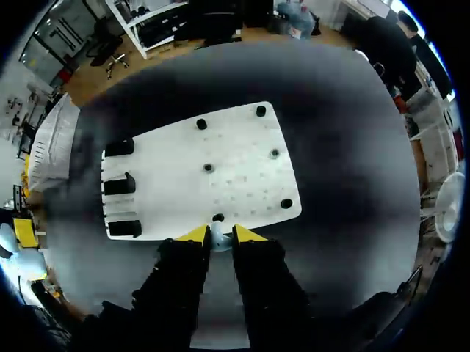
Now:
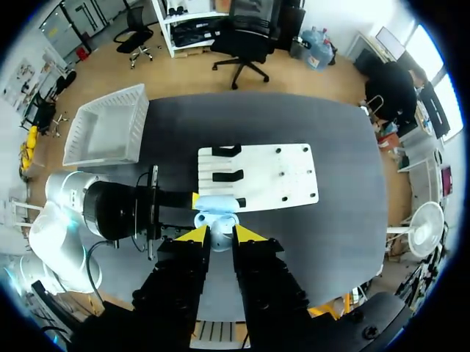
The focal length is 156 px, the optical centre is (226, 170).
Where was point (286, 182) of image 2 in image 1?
[220, 182]
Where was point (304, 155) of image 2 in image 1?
[260, 123]
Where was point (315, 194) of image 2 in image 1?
[292, 201]
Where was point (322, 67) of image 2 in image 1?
[305, 37]
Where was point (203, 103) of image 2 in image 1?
[119, 92]
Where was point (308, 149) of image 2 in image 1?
[266, 109]
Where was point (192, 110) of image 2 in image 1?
[107, 104]
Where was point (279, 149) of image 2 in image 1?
[202, 122]
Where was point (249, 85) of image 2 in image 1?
hidden
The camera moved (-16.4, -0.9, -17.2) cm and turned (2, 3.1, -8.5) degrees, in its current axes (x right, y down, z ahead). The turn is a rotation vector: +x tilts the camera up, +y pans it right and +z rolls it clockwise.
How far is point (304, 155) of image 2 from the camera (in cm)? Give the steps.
In image 1: (260, 123)
Lens distortion: too large to triangulate
Depth by eye ≈ 37.2 cm
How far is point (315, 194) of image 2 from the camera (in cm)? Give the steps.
In image 1: (292, 201)
Lens distortion: too large to triangulate
Depth by eye ≈ 34.5 cm
